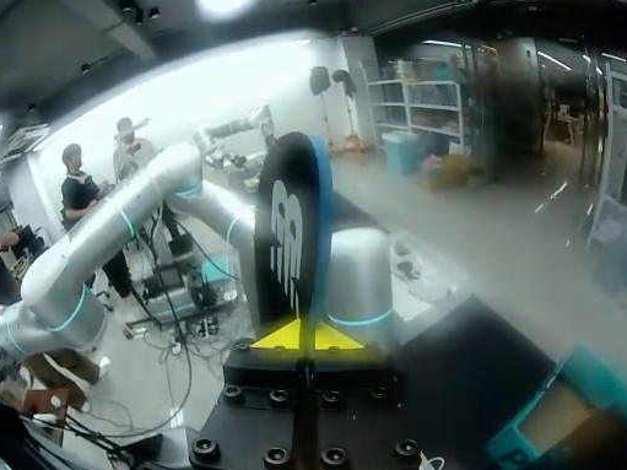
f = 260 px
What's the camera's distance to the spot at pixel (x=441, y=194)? Estimated at 119.5 inches.
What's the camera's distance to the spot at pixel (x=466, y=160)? Estimated at 114.9 inches.
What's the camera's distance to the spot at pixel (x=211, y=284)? Estimated at 85.1 inches.
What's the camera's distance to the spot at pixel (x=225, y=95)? Estimated at 144.1 inches.
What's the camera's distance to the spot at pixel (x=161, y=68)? Estimated at 119.4 inches.
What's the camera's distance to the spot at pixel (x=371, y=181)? Estimated at 151.4 inches.
